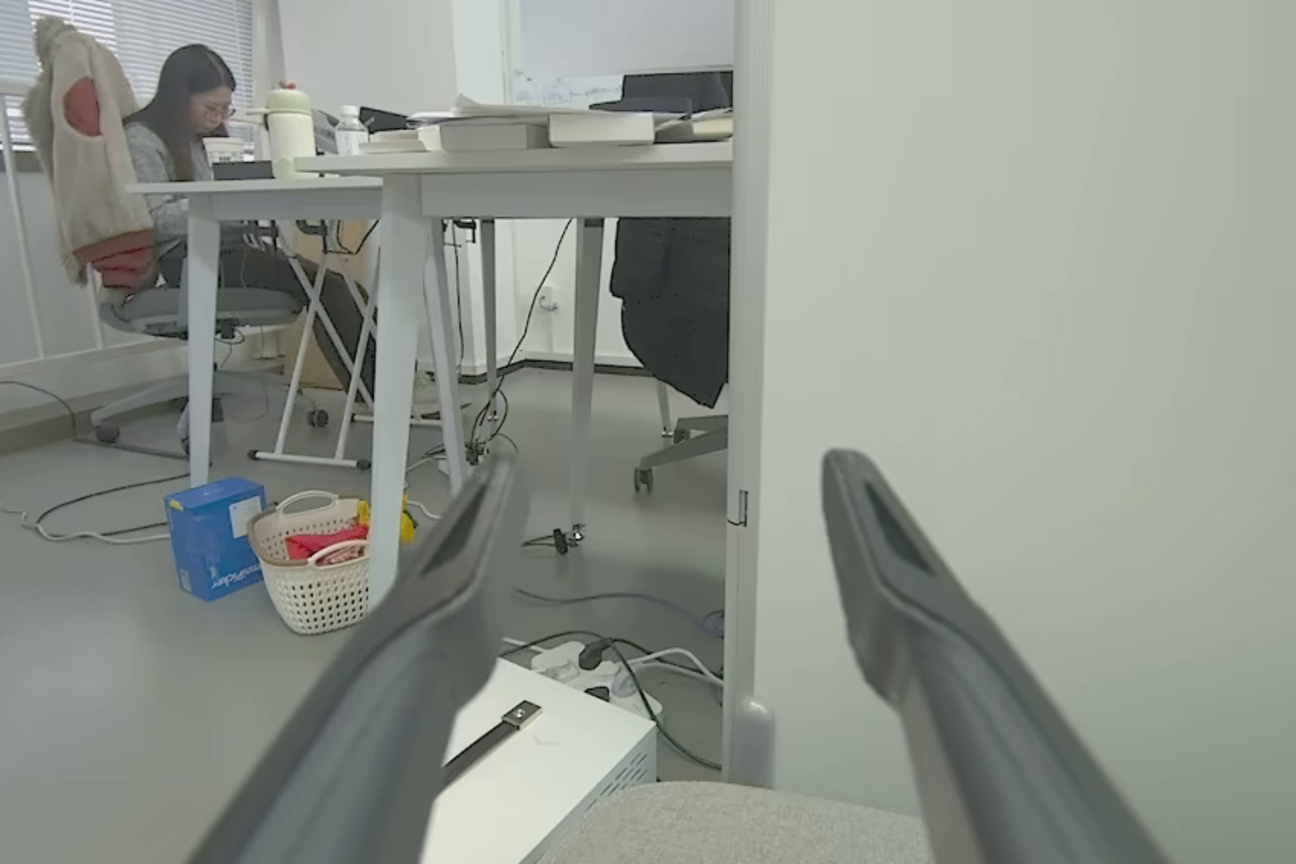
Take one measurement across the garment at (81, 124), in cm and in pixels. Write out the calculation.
Actual size ≈ 66.5 cm
Edges: (68, 23), (101, 280)
Size in the image = √((101 - 68)² + (280 - 23)²) = 259 px
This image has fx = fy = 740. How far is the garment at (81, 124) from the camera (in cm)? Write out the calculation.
Distance from the camera = focal length · actual size / size in the image = 740 · 66.5 / 259 = 190.0 cm
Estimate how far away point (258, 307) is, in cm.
226.3
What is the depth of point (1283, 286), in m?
0.442
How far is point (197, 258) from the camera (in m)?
1.385
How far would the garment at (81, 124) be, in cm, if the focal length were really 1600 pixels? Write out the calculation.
Distance from the camera = focal length · actual size / size in the image = 1600 · 66.5 / 259 = 410.8 cm
